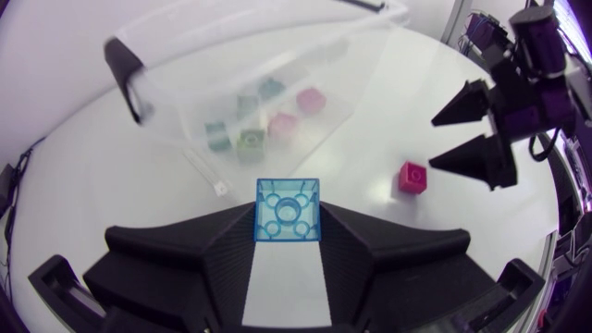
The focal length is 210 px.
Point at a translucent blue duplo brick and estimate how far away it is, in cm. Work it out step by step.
Location: (288, 210)
Edge pixels: (287, 178), (287, 241)
Size in the image = 241 − 178 = 63 px
Actual size ≈ 3.2 cm
Depth = focal length × actual size / size in the image = 210 × 3.2 / 63 = 10.7 cm
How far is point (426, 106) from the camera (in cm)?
33.5
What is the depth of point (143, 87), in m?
0.064
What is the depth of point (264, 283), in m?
0.172
